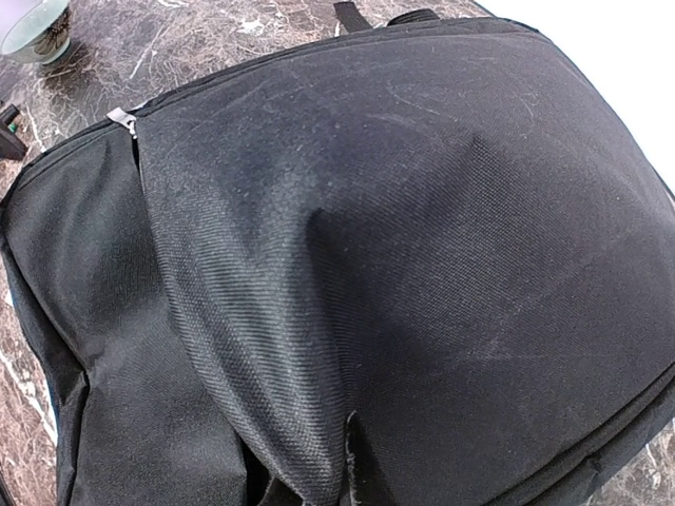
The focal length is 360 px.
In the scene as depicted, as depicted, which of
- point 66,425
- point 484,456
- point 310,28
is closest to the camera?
point 484,456

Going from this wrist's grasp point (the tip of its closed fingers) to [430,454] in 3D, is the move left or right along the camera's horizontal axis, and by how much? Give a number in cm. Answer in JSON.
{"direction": "right", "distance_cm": 4.3}

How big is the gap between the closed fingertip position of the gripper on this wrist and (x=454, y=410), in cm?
7.5

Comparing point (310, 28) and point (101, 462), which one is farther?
point (310, 28)

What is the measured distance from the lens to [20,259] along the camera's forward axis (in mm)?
157

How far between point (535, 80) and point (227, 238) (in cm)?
21.4

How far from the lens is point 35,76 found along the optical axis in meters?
0.346

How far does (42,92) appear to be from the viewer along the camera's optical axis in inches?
13.06

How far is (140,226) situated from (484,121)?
7.41 inches

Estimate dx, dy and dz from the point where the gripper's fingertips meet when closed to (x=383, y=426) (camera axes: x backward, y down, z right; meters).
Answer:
(-0.039, 0.017, 0.022)

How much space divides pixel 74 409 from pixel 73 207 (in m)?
0.118

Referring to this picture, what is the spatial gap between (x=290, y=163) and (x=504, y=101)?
13.3 cm

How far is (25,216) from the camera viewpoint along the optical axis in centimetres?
15.5

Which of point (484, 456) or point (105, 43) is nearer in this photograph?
point (484, 456)

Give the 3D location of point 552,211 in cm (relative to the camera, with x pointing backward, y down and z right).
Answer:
(-16.8, -2.3, 12.0)

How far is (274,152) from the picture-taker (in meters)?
0.141

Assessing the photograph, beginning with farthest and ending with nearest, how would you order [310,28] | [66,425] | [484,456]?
[310,28] > [66,425] > [484,456]

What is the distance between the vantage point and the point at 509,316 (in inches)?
6.19

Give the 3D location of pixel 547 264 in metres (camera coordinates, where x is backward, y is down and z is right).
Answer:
(-0.165, 0.006, 0.115)

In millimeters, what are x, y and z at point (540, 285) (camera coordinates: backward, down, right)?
(-162, 16, 108)

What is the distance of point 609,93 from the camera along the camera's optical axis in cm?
28.8

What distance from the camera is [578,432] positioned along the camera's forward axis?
0.474ft

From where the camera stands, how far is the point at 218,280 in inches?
4.55

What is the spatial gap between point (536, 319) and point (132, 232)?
21.2 centimetres

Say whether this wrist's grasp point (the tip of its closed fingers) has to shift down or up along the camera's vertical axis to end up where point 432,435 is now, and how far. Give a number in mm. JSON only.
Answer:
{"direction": "down", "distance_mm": 26}

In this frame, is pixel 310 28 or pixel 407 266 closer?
pixel 407 266

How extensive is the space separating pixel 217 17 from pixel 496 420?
1.481 feet
